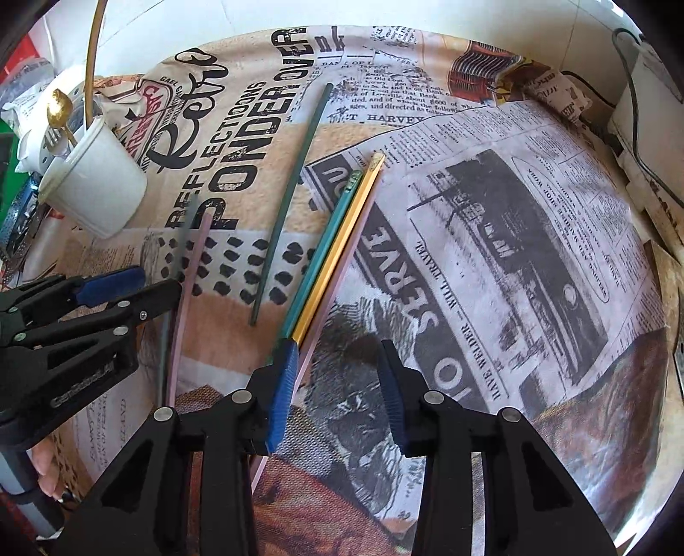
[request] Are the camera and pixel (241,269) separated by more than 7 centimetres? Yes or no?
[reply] yes
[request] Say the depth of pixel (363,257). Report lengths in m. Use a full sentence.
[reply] Along the camera's viewing axis, pixel (363,257) is 0.144 metres out.
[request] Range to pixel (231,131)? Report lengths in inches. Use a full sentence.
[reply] Pixel (231,131) lies at roughly 8.0 inches from the camera.
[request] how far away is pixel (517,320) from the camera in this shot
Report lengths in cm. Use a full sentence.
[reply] From the lens, pixel (517,320) is about 12.0 centimetres away.
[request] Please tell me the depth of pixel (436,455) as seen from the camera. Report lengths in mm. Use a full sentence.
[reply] Pixel (436,455) sits 54 millimetres from the camera.
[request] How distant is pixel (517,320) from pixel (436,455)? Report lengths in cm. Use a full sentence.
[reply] distance from pixel (436,455) to pixel (517,320) is roughly 10.3 centimetres
